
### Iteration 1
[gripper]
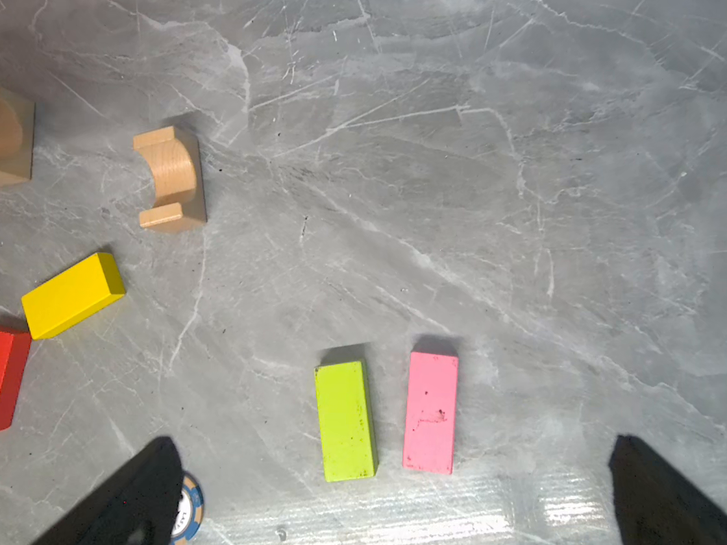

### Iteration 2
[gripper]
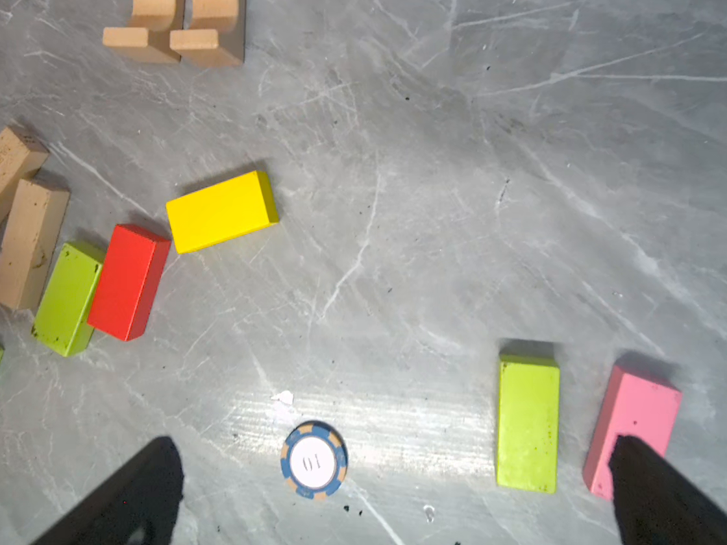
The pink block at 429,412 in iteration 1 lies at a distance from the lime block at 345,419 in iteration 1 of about 5 cm.
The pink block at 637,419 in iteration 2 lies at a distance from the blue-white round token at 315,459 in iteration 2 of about 18 cm.
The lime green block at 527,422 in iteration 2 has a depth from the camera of 22 cm.
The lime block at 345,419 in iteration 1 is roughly 3 cm across.
